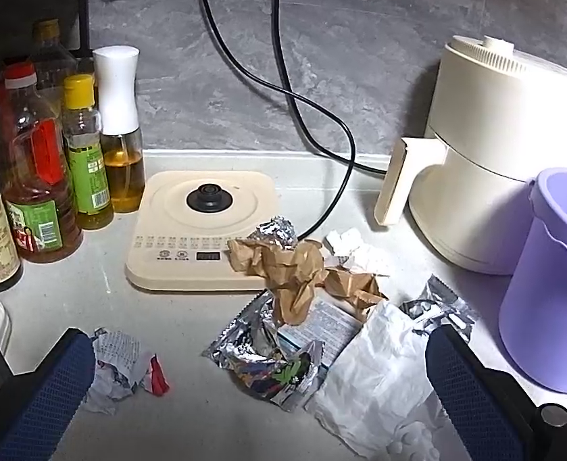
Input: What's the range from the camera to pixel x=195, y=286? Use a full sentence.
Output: The z-distance from the camera to pixel x=195, y=286 is 0.394 m.
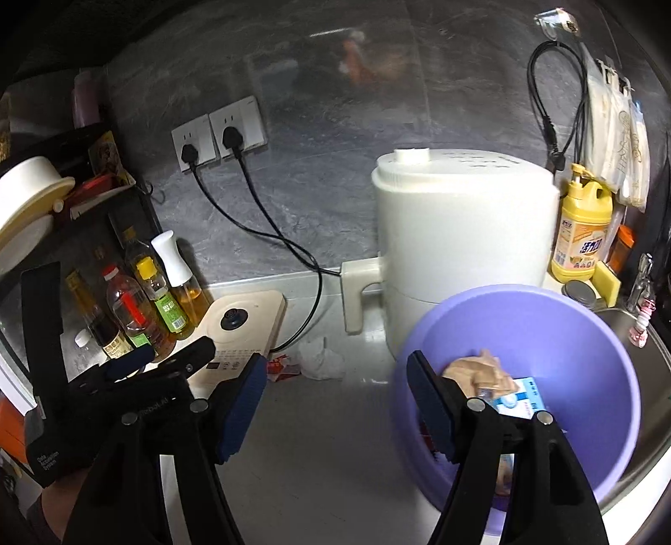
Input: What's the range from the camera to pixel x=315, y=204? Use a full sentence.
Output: The z-distance from the camera to pixel x=315, y=204 is 0.420 m.
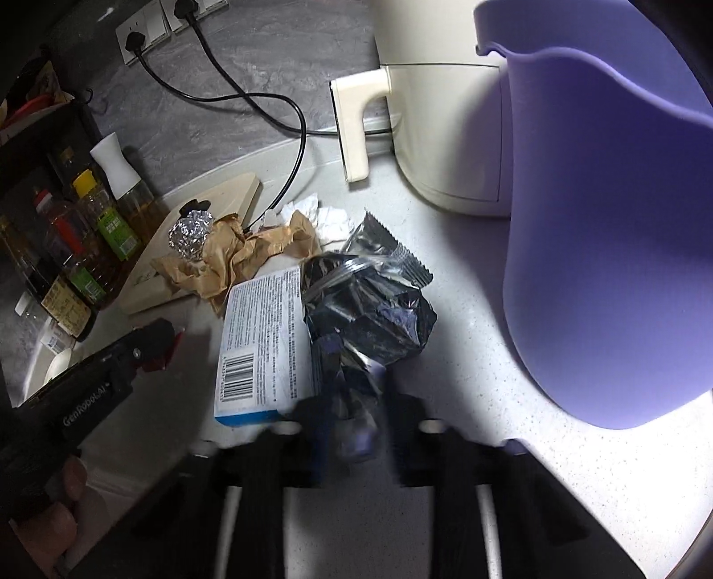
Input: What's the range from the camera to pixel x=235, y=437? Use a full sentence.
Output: The z-distance from the camera to pixel x=235, y=437 is 0.144 m.
